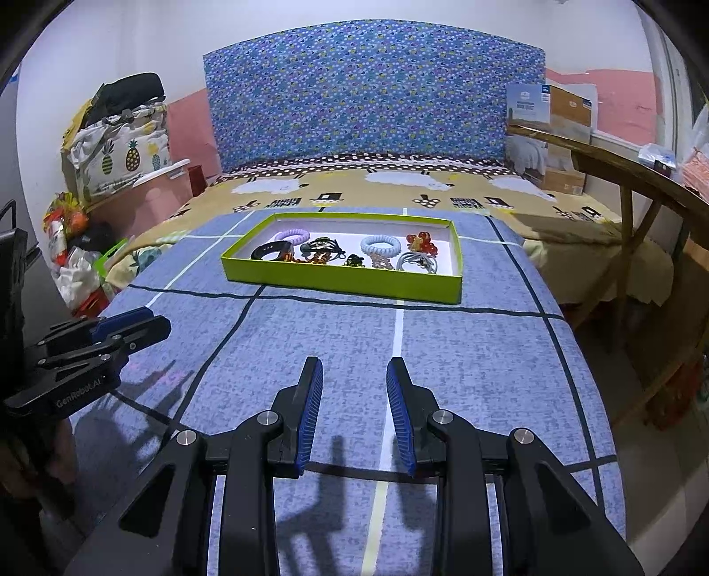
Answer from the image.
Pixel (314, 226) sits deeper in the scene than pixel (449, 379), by 9 inches.
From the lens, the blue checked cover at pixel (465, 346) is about 8 inches away.
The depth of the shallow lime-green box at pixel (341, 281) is 11 inches.
